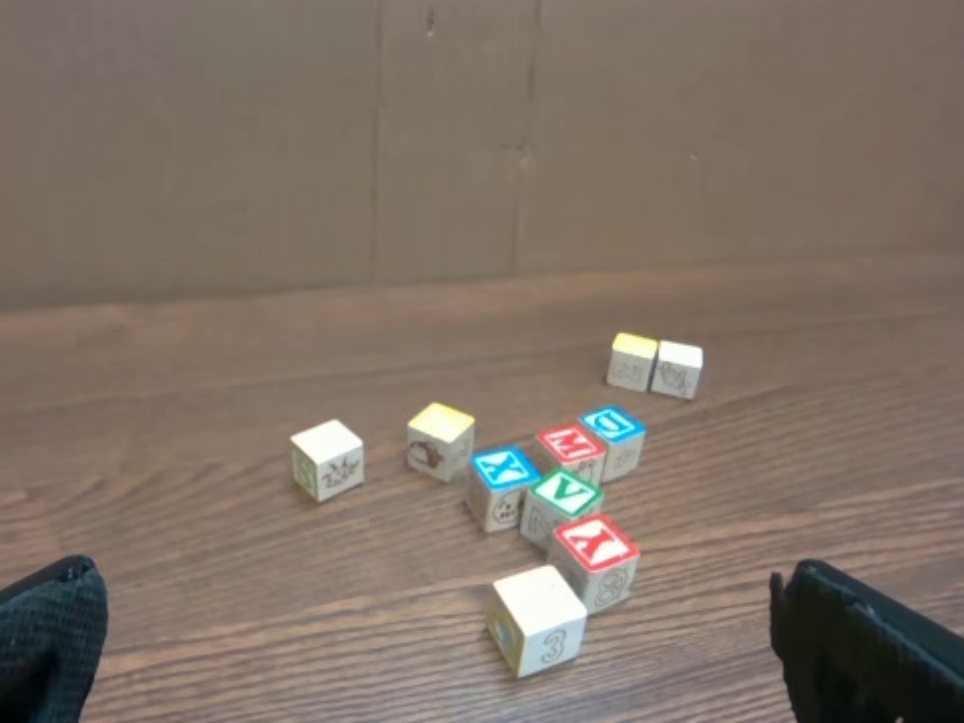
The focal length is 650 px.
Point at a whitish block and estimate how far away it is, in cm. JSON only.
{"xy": [440, 428], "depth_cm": 37.7}
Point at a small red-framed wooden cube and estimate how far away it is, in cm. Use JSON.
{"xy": [575, 448], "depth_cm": 36.7}
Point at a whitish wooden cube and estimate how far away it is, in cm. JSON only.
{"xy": [535, 605], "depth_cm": 27.0}
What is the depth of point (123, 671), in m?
0.267
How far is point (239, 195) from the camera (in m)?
0.566
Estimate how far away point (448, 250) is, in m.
0.648
